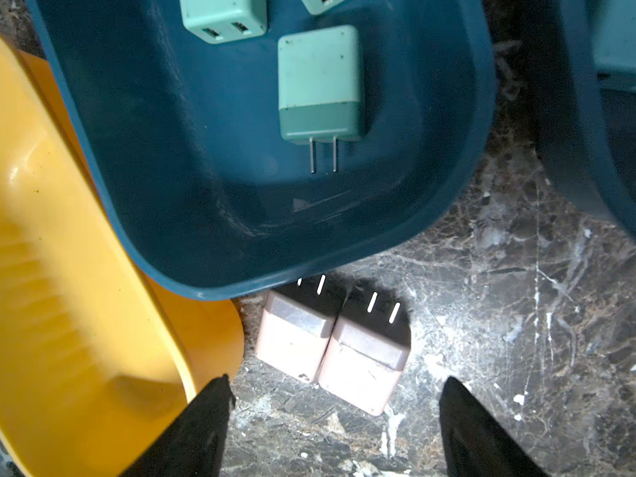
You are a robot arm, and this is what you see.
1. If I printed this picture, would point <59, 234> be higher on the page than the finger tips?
Yes.
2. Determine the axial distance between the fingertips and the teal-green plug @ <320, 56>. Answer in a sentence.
The forward offset of the teal-green plug @ <320, 56> from the gripper's fingertips along the gripper's pointing direction is 0.091 meters.
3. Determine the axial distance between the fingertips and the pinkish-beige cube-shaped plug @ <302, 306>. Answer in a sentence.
The forward offset of the pinkish-beige cube-shaped plug @ <302, 306> from the gripper's fingertips along the gripper's pointing direction is 0.062 meters.
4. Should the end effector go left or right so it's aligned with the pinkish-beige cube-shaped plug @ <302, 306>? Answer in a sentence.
Relative to the end effector, the pinkish-beige cube-shaped plug @ <302, 306> falls on the left.
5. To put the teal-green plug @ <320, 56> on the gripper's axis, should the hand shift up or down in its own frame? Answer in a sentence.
In the gripper's frame, the vertical direction toward the teal-green plug @ <320, 56> is up.
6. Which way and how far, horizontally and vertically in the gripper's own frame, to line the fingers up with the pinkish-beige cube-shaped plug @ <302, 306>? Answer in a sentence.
The in-plane displacement from the gripper axis to the pinkish-beige cube-shaped plug @ <302, 306> amounts to 0.017 meters to the left and 0.022 meters down.
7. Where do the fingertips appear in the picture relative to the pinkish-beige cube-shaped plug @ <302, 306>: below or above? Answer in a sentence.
In the picture, the fingertips are below the pinkish-beige cube-shaped plug @ <302, 306>.
